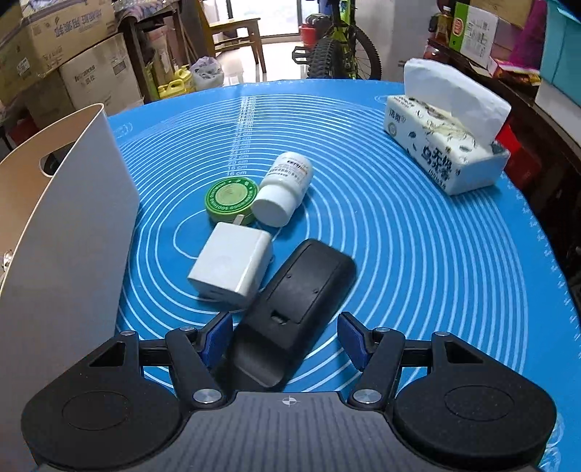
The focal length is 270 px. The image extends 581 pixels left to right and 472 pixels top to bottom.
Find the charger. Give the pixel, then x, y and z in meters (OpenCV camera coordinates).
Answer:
(232, 269), at (-0.037, 0.009, 0.174)

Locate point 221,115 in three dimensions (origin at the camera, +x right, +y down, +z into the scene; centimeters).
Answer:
(-10.0, -20.4, 34.9)

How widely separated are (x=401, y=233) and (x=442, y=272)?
4.9 cm

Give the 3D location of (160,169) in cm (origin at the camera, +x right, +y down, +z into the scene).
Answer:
(-15.5, -10.3, 28.8)

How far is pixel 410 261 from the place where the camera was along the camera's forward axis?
199 mm

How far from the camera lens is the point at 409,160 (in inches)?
10.61

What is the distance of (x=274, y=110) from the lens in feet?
1.130

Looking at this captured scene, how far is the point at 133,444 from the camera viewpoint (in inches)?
1.44

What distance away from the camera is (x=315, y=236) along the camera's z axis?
218 mm

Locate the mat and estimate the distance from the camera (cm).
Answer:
[418,254], 20.2 cm

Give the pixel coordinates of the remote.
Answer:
(291, 309)

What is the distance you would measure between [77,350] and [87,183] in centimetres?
11.1

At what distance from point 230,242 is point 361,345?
0.119 m

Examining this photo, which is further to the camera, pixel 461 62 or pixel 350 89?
pixel 461 62

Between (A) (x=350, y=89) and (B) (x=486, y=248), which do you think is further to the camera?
(A) (x=350, y=89)

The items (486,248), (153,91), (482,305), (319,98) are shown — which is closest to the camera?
(482,305)

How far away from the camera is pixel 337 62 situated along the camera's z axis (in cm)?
61.0

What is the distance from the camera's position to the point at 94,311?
0.147 metres

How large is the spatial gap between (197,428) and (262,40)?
3088 mm

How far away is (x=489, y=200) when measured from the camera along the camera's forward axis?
0.769 feet
